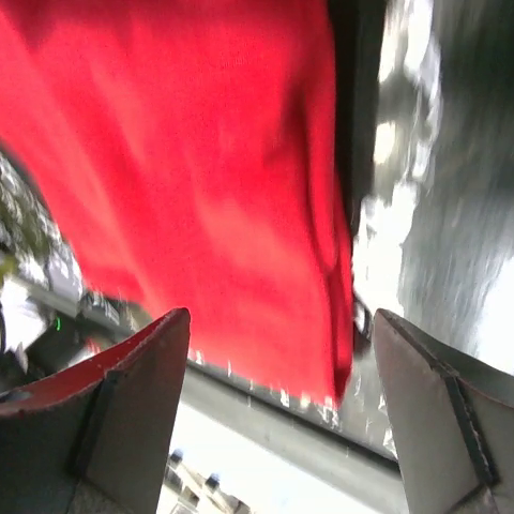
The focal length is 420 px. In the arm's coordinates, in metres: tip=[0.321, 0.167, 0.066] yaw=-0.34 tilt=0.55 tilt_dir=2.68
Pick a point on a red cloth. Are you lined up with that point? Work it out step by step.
Red cloth: pixel (167, 123)
Going straight down, the gripper lands at: (327, 253)
Offset right in the picture ≈ -0.067 m
Offset up in the picture ≈ 0.043 m
Picture right, in the arm's axes = (cos(yaw), sin(yaw)) = (cos(-0.34), sin(-0.34)) = (0.943, -0.333)
Picture up, in the arm's axes = (-sin(yaw), cos(yaw)) = (0.333, 0.943)
Move = offset right * picture right + offset up * picture up = -0.067 * (0.943, -0.333) + 0.043 * (0.333, 0.943) = (-0.049, 0.063) m
Goal = tip + move = (0.321, 0.167) + (-0.049, 0.063) = (0.272, 0.230) m
Distance to move = sqrt((-0.049)^2 + 0.063^2) = 0.080 m
Lined up (within 0.02 m)? 0.080 >= 0.02, so no
